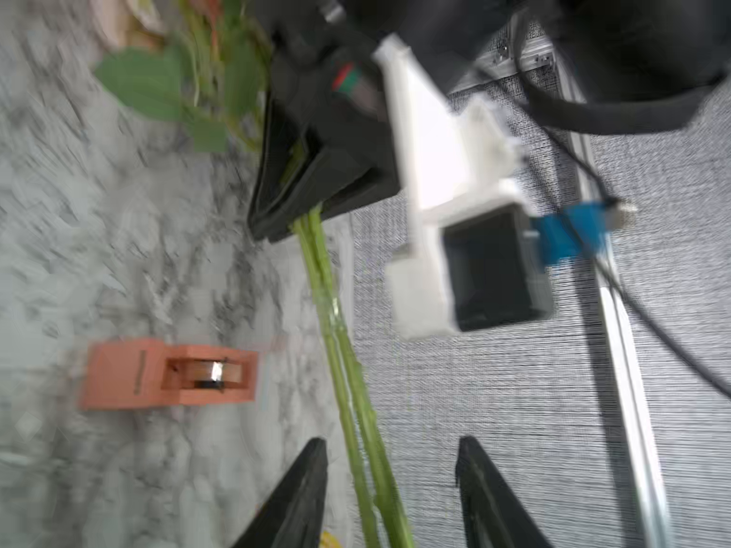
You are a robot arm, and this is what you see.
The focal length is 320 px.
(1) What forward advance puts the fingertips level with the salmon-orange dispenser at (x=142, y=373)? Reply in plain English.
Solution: The salmon-orange dispenser at (x=142, y=373) lies ahead of the gripper tips, along the gripper axis, by 10.2 centimetres.
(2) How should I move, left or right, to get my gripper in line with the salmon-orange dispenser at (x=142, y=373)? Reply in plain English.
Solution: For alignment with the salmon-orange dispenser at (x=142, y=373), the direction of travel is left.
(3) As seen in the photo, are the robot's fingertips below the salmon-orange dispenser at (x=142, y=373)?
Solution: Yes.
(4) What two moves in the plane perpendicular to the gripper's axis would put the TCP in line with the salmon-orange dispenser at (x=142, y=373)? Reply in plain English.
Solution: The sideways and vertical offset from the gripper's axis to the salmon-orange dispenser at (x=142, y=373) is 17.3 centimetres to the left and 6.3 centimetres down.
